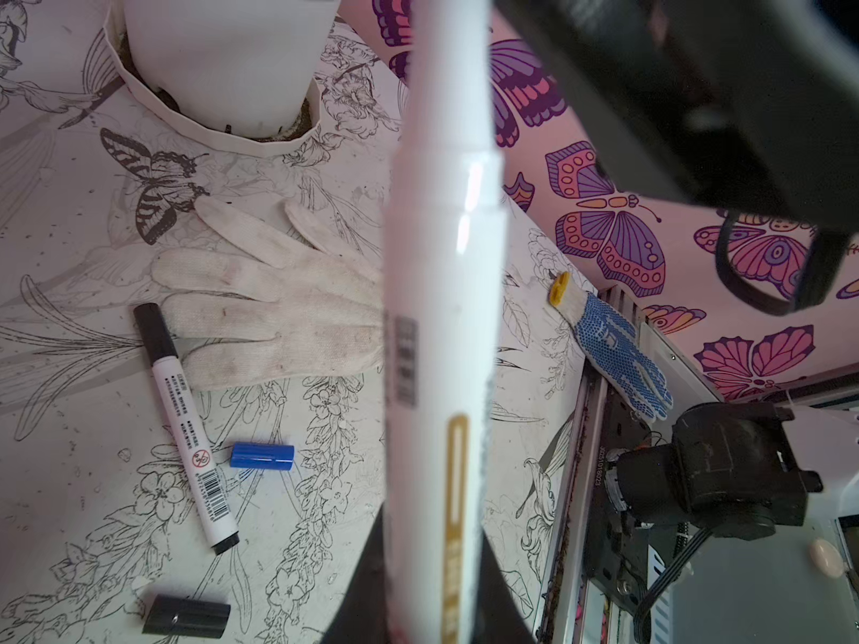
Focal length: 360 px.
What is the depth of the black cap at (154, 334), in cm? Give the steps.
Physical size ≈ 3.3 cm
Edges: (143, 304), (163, 357)
Size in pixels = sqrt((163 - 143)^2 + (357 - 304)^2) = 57 px
Distance from the camera = focal length * physical size / size in pixels = 360 * 3.3 / 57 = 20.8 cm
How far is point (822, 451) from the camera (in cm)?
25.0
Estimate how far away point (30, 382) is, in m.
0.182
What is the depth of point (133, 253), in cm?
23.0
